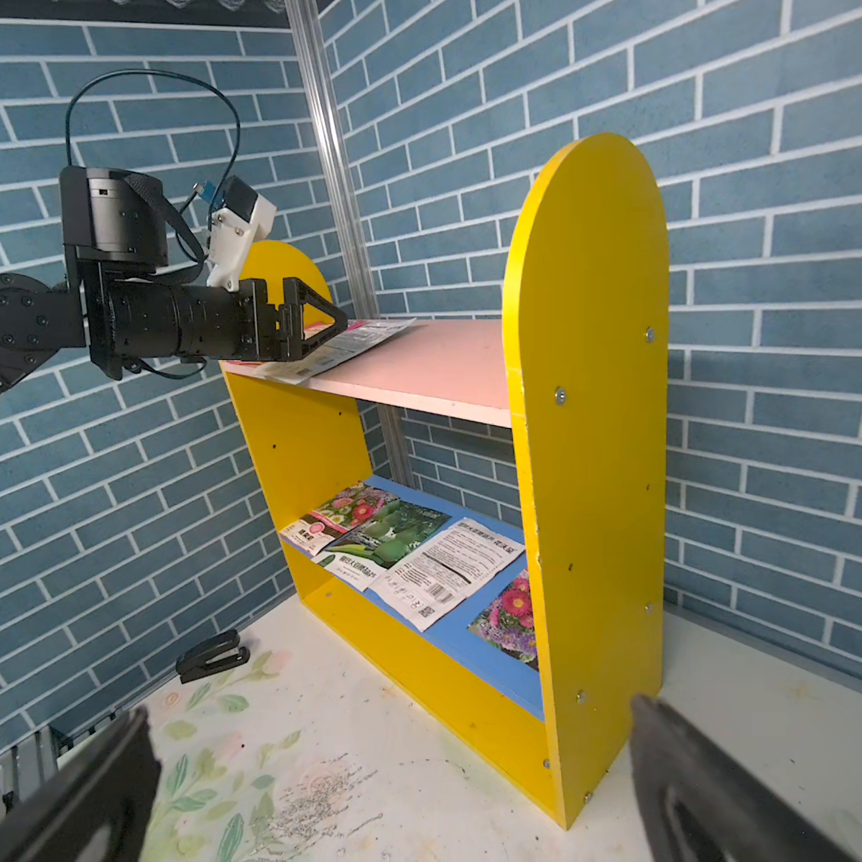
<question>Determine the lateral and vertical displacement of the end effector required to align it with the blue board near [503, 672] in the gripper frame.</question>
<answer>right by 116 mm, then down by 297 mm</answer>
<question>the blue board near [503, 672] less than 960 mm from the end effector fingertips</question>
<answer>yep</answer>
